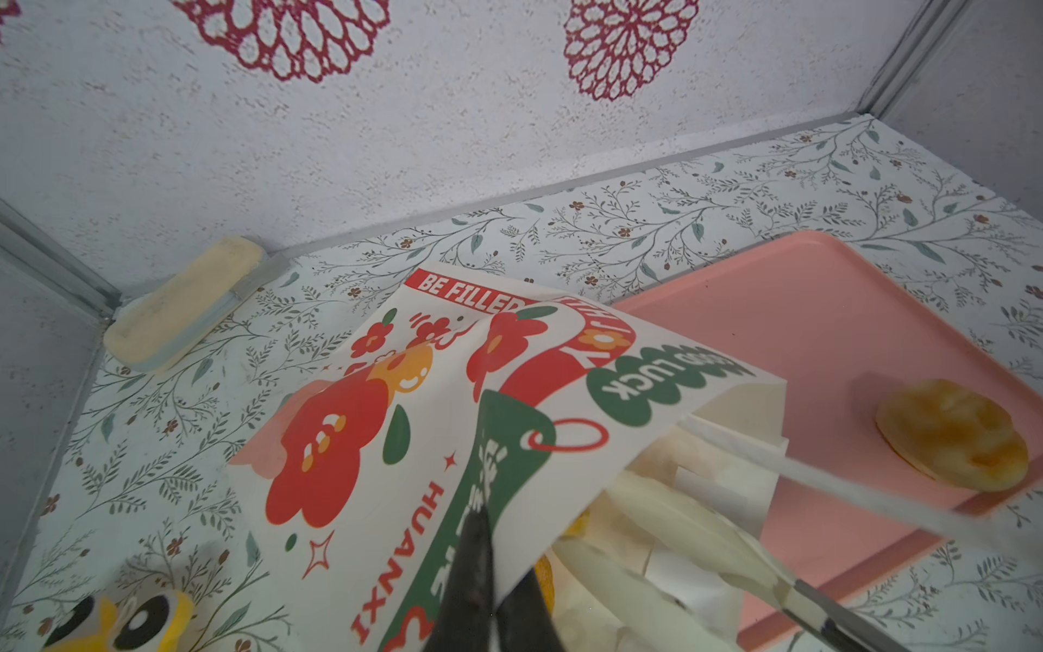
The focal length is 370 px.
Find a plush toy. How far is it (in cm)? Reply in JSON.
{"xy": [99, 628], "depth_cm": 24.9}
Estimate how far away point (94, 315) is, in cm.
48.5
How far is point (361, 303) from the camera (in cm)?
44.1
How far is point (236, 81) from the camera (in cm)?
37.4
